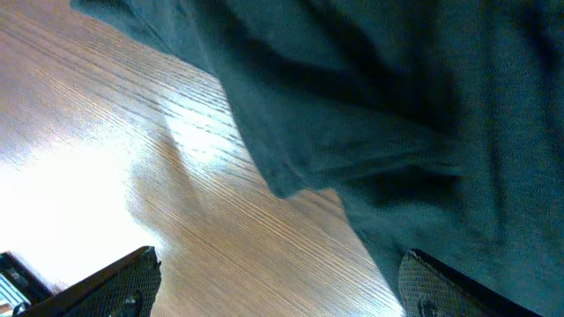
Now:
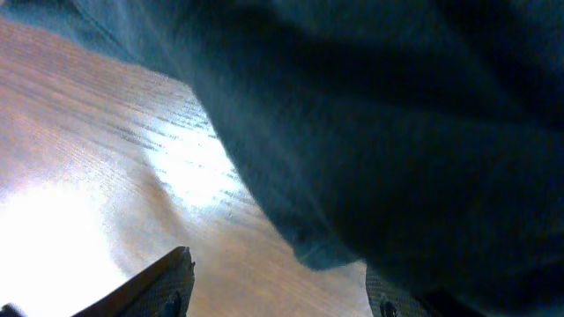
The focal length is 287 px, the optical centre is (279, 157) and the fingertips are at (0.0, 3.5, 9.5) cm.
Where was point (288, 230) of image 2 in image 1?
[265, 169]
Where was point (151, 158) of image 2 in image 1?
[169, 123]
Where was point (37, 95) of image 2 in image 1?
[78, 67]
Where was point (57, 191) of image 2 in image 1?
[82, 146]
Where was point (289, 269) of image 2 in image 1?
[276, 217]
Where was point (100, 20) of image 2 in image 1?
[149, 22]
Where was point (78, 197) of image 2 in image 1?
[101, 152]
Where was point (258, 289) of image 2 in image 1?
[259, 234]
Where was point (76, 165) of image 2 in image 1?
[103, 126]
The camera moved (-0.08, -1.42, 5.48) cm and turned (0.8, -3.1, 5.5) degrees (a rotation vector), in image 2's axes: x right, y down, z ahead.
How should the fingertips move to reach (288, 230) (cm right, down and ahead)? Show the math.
Same point in image 1: (265, 169)
Lens distortion: small
Without the rotation = (265, 169) rotated by (-0.8, 3.1, -5.5) degrees = (282, 174)
Shift in y = 174 - 230 = -56 px
Pixels from centre = 174 - 157 = 17 px
Depth = (focal length * move down - pixels from centre * move ahead) / shift = (287 * (-1.42) - 17 * 5.48) / (-56) = (-407.54 - 93.16) / (-56) = -500.7 / (-56) = 8.9 cm
Right of the camera = (x - centre x) * depth / focal length = (288 - 279) * 8.9 / 287 = 0.3 cm
Down from the camera = (y - centre y) * depth / focal length = (230 - 157) * 8.9 / 287 = 2.3 cm
From the fingertips = (right, down, depth) - fingertips = (0.3, 2.3, 8.9) - (0.0, 3.5, 9.5) = (0.3, -1.2, -0.6) cm
Would closing now pinch that exact spot? maybe
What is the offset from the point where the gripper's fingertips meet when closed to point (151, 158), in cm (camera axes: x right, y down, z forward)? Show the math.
Same point in image 1: (169, 123)
Lens distortion: small
Without the rotation = (169, 123) rotated by (-0.8, 3.1, -5.5) degrees = (184, 137)
Shift in x = 184 - 151 = 33 px
Pixels from centre = 184 - 279 = -95 px
Depth = (focal length * move right - pixels from centre * move ahead) / shift = (287 * (-0.08) - (-95) * 5.48) / 33 = (-22.96 - (-520.6)) / 33 = 497.64 / 33 = 15.1 cm
Right of the camera = (x - centre x) * depth / focal length = (151 - 279) * 15.1 / 287 = -6.7 cm
Down from the camera = (y - centre y) * depth / focal length = (158 - 157) * 15.1 / 287 = 0.1 cm
From the fingertips = (right, down, depth) - fingertips = (-6.7, 0.1, 15.1) - (0.0, 3.5, 9.5) = (-6.7, -3.4, 5.6) cm
Would closing now pinch that exact spot? no
